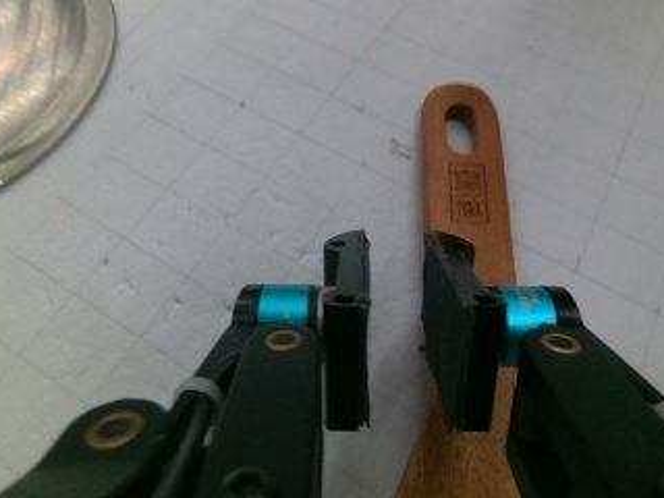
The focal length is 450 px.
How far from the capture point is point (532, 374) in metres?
0.065

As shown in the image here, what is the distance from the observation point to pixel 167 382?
0.384ft

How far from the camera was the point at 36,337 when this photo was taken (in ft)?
0.402

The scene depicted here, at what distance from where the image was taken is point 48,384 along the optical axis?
0.385 ft

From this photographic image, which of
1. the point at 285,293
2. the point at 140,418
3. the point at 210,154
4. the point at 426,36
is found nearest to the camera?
the point at 140,418

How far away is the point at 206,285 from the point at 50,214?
2.14 inches

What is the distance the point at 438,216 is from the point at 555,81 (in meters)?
0.080

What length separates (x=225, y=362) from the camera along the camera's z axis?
67 millimetres

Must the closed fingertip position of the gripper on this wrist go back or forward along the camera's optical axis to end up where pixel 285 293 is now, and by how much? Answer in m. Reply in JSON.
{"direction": "back", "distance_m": 0.036}

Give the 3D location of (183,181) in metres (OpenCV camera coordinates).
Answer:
(-0.046, -0.021, 0.143)

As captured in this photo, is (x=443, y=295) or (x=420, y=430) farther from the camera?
(x=420, y=430)

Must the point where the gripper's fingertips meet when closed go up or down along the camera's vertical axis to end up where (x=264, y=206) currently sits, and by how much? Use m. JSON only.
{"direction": "up", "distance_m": 0.020}

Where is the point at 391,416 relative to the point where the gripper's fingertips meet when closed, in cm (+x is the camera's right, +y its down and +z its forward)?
(0.0, 3.5, 0.0)

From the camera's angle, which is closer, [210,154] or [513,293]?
[513,293]

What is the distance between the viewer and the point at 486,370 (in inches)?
2.84

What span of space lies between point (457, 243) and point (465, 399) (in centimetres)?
3.2

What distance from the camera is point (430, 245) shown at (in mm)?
96

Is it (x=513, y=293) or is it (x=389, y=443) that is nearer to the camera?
(x=513, y=293)

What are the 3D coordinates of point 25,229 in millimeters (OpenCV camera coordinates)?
(-90, -6, 136)

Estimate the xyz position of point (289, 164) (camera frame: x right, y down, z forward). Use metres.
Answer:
(-0.013, -0.027, 0.145)

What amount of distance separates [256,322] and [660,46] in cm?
19.0

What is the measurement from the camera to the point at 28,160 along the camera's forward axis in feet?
0.475

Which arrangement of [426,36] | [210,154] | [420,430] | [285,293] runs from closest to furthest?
[285,293] → [420,430] → [210,154] → [426,36]

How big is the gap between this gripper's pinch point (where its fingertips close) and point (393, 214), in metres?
0.030

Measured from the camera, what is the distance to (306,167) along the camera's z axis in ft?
0.474

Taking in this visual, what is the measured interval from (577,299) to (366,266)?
0.251ft
